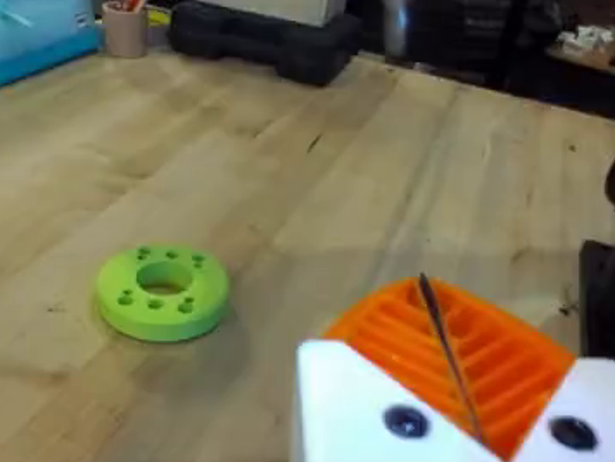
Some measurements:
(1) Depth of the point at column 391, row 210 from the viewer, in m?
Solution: approx. 0.597 m
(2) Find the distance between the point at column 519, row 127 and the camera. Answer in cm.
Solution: approx. 82.5 cm
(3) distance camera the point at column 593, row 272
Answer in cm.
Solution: approx. 52.6 cm
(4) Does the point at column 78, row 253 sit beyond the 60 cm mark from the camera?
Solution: no
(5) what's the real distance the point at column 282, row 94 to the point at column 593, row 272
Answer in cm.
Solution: approx. 43.8 cm
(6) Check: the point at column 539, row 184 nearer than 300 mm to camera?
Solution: no
